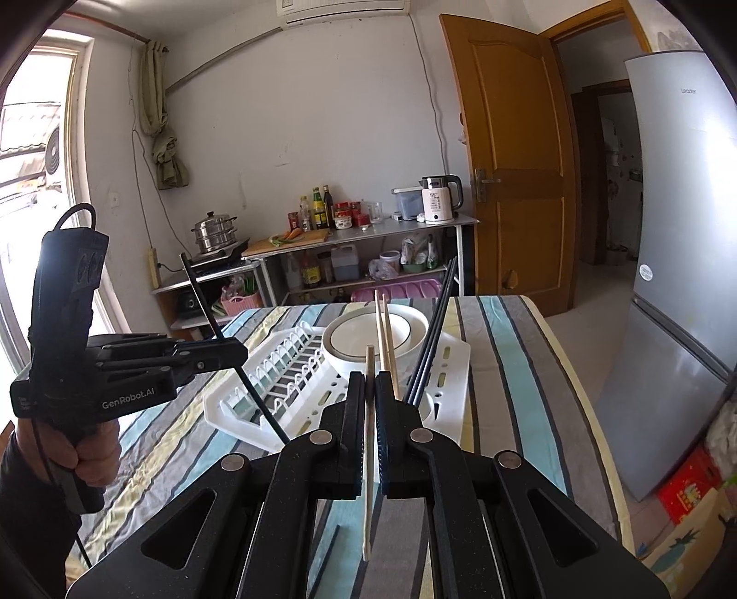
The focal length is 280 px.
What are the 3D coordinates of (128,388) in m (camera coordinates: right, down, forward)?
(-0.118, 0.039, 0.099)

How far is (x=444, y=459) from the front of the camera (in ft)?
0.220

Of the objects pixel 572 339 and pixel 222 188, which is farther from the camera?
pixel 222 188

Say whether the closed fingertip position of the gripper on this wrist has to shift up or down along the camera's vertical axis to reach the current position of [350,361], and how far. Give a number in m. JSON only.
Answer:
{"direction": "down", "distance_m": 0.028}

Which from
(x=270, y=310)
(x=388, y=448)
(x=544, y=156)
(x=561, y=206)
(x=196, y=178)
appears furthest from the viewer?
(x=196, y=178)

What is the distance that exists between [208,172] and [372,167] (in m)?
1.089

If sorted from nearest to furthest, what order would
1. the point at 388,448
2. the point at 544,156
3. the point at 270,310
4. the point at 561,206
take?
1. the point at 388,448
2. the point at 270,310
3. the point at 544,156
4. the point at 561,206

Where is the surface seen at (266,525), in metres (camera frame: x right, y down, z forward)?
(-0.022, 0.047, 0.046)

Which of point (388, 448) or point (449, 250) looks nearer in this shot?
point (388, 448)

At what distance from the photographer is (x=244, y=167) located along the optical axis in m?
1.532

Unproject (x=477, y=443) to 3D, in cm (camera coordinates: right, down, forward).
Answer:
(13.1, 15.8, 29.0)

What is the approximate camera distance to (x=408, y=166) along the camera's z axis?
5.178ft

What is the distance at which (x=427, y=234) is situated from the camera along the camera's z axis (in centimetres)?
161.2

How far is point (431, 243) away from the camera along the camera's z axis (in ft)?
5.408

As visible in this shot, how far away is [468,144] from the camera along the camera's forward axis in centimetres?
121.2

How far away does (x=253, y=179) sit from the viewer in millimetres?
1570

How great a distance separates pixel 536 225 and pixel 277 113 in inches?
67.76

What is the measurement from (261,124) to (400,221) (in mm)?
1092

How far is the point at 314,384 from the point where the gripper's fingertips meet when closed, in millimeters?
315

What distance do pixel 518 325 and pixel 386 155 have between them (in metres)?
1.446

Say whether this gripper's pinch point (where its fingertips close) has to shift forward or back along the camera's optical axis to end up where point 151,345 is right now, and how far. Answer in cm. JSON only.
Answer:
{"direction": "forward", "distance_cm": 3.5}

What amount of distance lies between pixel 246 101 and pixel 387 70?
2.987 feet

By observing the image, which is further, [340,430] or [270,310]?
[270,310]

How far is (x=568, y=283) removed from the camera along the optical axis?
158.7cm

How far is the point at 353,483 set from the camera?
0.067 meters

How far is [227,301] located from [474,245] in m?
1.386

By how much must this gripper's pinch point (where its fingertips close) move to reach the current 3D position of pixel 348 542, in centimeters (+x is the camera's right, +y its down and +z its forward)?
(-1.9, 18.7, 7.6)
